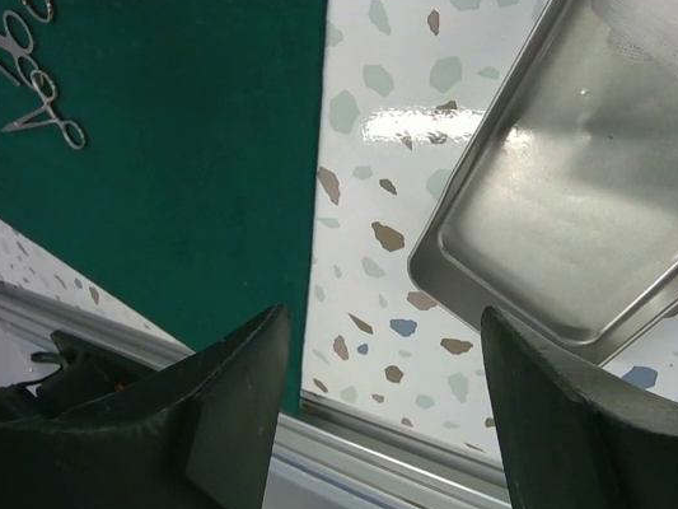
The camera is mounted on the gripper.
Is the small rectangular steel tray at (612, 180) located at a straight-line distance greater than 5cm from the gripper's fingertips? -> Yes.
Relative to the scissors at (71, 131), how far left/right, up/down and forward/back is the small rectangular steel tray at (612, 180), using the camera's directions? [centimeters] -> Right by 31.3cm / down by 6.3cm / back by 17.7cm.
